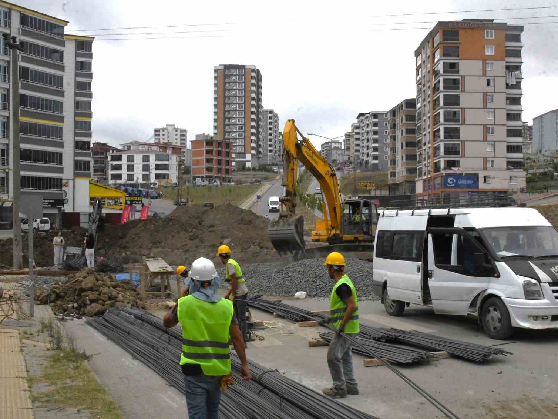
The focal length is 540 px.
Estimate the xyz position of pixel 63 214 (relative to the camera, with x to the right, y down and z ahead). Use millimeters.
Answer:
(-24997, 559, 62781)

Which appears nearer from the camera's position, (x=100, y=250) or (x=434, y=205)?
(x=434, y=205)

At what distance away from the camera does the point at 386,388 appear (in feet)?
23.9

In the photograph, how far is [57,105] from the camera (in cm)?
6103

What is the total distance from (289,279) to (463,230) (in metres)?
8.80

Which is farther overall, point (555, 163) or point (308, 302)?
point (555, 163)

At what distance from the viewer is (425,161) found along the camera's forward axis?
76375mm

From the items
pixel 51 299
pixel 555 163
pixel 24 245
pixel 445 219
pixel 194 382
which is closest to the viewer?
pixel 194 382

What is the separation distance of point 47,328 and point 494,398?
8539 mm

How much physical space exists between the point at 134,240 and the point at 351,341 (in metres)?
31.6

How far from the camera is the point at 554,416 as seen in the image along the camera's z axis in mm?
5988

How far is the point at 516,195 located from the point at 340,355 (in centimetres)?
6226

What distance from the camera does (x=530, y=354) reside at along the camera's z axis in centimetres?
877

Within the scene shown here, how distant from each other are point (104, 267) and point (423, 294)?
15.1m

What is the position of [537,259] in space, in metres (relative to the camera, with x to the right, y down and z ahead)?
(4.75, 0.91, 9.98)

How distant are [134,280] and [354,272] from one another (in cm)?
773

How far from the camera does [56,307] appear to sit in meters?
14.6

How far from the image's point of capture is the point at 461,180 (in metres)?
67.3

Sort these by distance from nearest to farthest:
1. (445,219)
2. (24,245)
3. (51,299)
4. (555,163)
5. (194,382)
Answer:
(194,382) < (445,219) < (51,299) < (24,245) < (555,163)

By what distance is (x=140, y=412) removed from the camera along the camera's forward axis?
20.8 feet

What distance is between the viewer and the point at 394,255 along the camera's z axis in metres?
12.8

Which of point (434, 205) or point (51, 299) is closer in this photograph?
point (434, 205)

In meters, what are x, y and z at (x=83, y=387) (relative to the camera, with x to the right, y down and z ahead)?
(-2.52, 2.29, 6.98)
